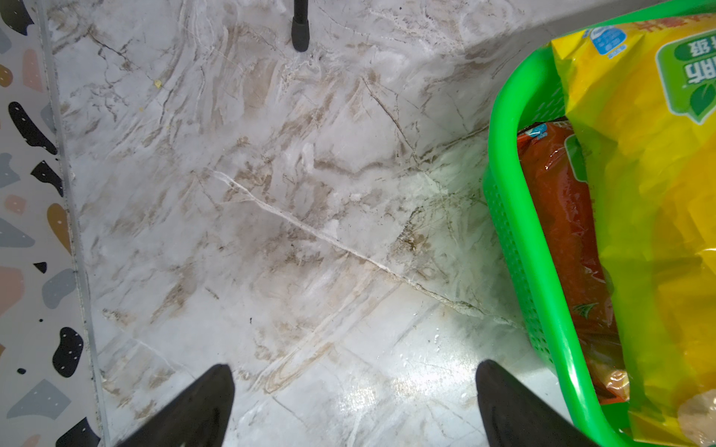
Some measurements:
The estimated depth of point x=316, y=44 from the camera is 10.3 in.
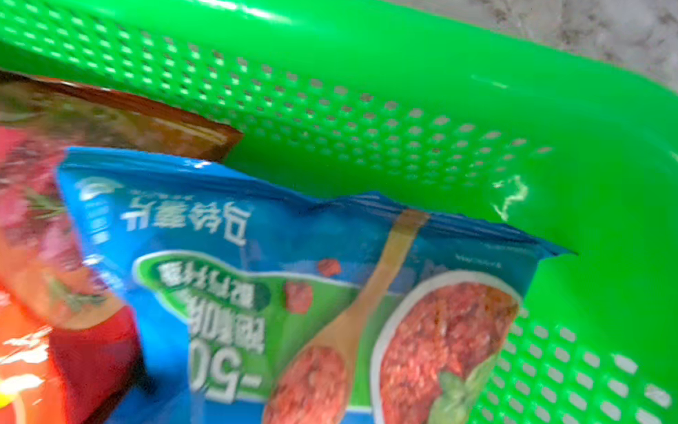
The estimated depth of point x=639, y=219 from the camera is 5.7 in.
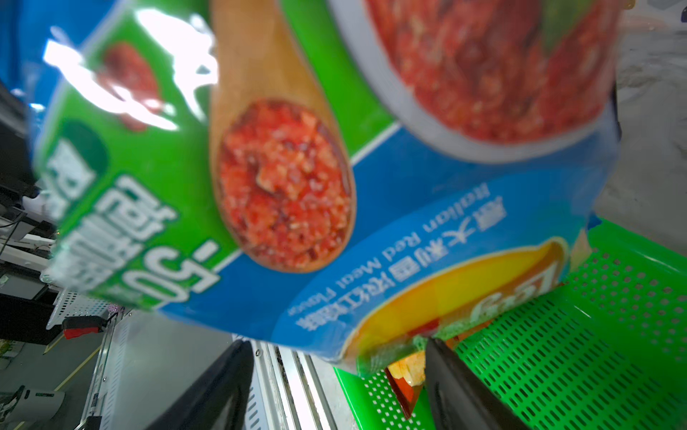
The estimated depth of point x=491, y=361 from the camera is 10.2 in.
